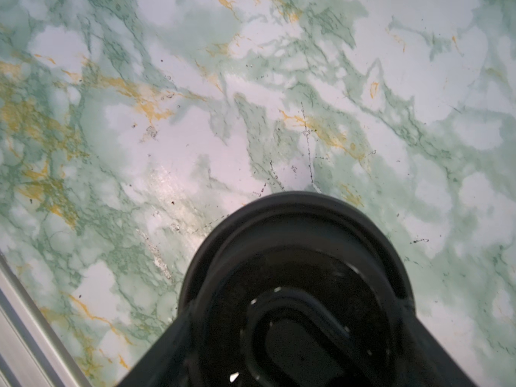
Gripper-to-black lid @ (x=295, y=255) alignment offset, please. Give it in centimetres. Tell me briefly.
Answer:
Just 0.3 cm right and 3.0 cm up.
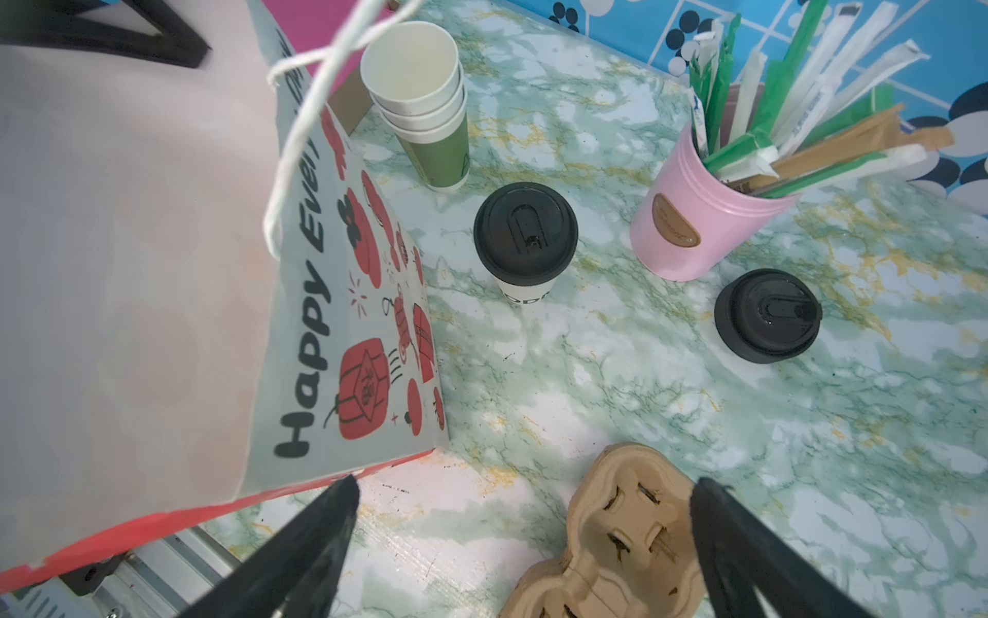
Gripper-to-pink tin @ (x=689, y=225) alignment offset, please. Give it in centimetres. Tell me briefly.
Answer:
Just 15.0 cm right and 1.0 cm up.
